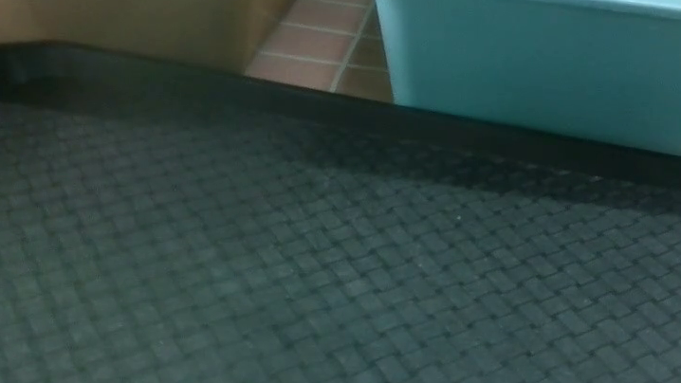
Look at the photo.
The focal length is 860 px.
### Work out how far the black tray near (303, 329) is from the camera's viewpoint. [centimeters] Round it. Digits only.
32

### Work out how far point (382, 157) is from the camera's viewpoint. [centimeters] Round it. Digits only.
41

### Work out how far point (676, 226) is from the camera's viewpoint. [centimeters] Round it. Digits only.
37

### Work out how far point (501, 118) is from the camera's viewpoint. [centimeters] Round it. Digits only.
42

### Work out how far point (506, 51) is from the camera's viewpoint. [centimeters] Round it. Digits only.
39

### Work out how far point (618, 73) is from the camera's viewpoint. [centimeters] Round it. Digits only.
38

